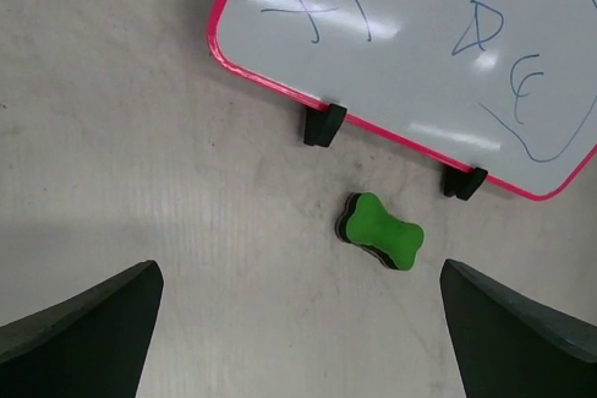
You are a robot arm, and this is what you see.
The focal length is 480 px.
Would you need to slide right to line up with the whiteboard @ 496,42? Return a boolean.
true
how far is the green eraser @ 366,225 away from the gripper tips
21.8 cm
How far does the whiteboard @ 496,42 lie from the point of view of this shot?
33.1 cm
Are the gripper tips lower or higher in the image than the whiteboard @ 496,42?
lower
